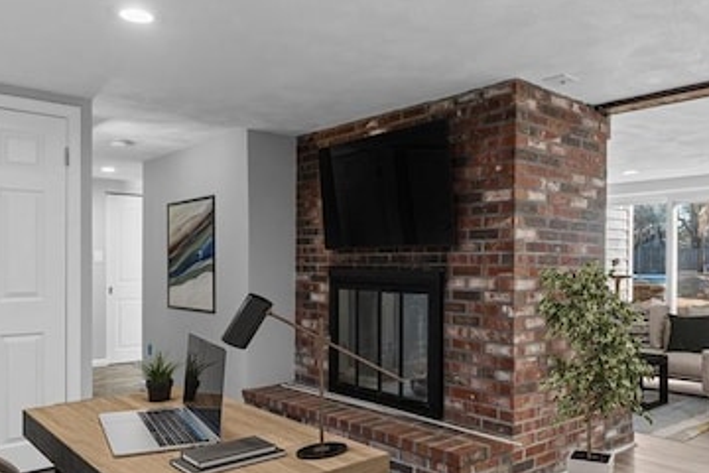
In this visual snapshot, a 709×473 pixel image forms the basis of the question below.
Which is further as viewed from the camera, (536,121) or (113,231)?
(113,231)

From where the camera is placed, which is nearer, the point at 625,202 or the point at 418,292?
the point at 418,292

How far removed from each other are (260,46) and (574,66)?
1552 mm

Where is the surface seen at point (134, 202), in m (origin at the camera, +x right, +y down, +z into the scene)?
(-2.77, -0.41, 8.35)

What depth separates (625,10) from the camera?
2.60 m

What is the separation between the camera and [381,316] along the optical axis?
4.33 m

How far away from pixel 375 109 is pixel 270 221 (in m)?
1.28

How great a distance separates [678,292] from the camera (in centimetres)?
743

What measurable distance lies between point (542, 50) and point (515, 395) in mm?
1758

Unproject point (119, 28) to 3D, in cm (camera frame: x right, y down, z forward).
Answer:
(-101, -89, 291)

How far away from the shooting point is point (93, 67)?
3480 millimetres

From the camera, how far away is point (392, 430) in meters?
3.61

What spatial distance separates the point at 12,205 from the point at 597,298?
10.8ft

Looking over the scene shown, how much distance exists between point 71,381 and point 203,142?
2279 mm

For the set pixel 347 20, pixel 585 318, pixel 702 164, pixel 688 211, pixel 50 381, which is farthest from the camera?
pixel 688 211

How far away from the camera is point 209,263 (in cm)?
525

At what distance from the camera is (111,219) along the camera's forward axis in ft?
26.7

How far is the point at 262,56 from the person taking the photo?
10.6ft

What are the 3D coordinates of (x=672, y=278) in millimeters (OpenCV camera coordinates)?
(3776, 509, 7449)

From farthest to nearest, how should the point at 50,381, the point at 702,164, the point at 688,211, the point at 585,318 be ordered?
the point at 688,211, the point at 702,164, the point at 50,381, the point at 585,318

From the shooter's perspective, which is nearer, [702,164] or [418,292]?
[418,292]

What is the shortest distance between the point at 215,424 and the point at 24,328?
2.23 metres

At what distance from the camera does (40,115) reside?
392 cm
